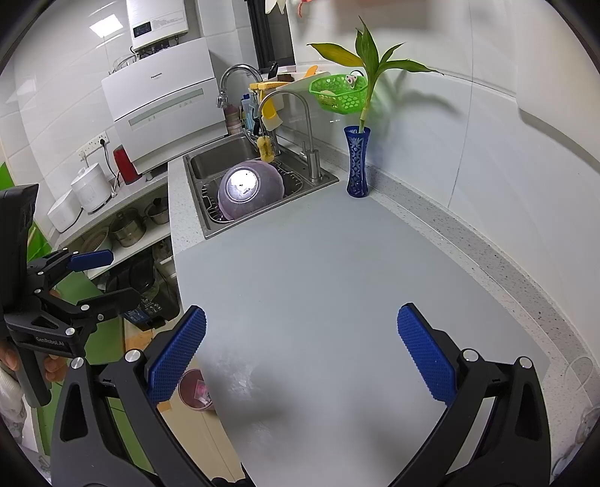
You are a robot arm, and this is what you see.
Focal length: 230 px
Question: If you measured from the camera, would the spot at pixel 167,209 or the spot at pixel 221,187 be closer?
Answer: spot at pixel 221,187

Question: How far off is the spot at pixel 488,206 from whoever took this picture in cm? Leave out the unit.
Answer: 31.1

Question: Estimate the distance from the camera to the spot at pixel 199,175. Give it in cm. Leave out the unit.
Answer: 104.5

Question: Please estimate how far the spot at pixel 194,341 lies from the spot at pixel 221,187. Give it in cm. Leave out the unit.
Answer: 60.2

Question: Tell which is farther away: the spot at pixel 194,341 or the spot at pixel 408,374.
Answer: spot at pixel 408,374

Question: At what distance from the camera does the spot at pixel 398,297 appear in cm? Leave out the unit.
Answer: 36.0

Question: Between the spot at pixel 398,297 and the spot at pixel 488,206, how far is it in cm? Leave out the unit.
Answer: 24.0

